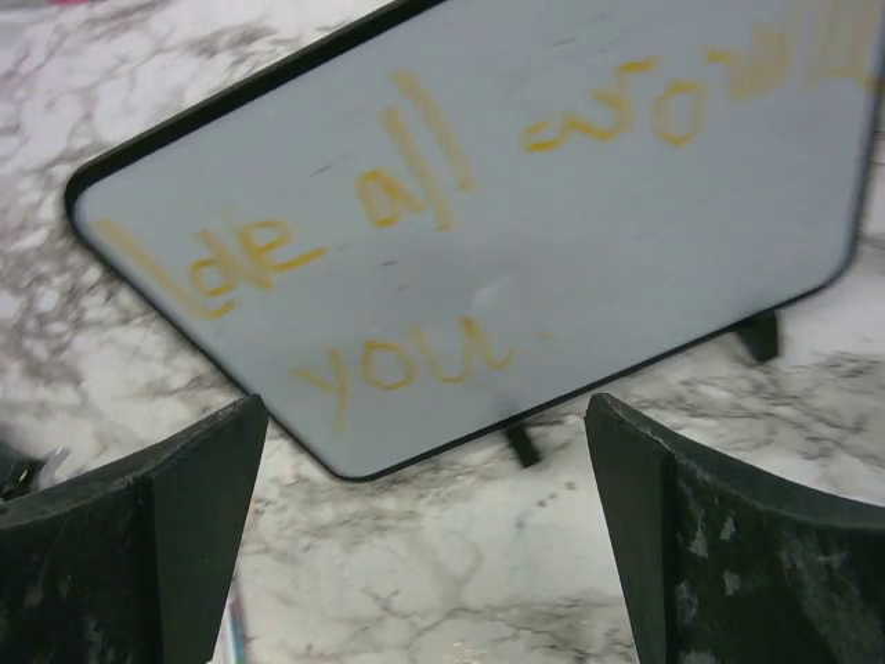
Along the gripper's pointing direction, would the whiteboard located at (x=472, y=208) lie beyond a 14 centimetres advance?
Nope.
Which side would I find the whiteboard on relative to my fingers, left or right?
Right.
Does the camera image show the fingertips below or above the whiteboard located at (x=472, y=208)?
Below.
